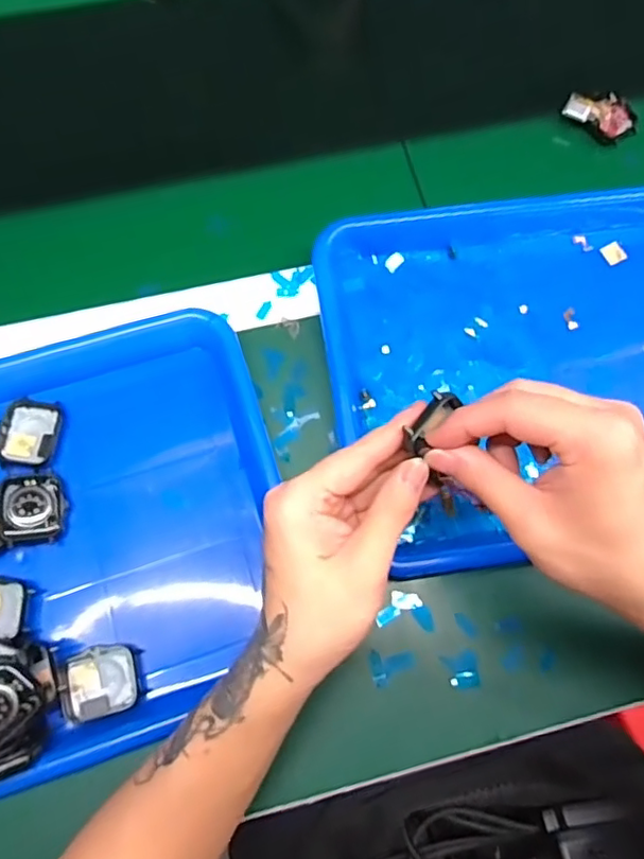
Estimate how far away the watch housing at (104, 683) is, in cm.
36.6
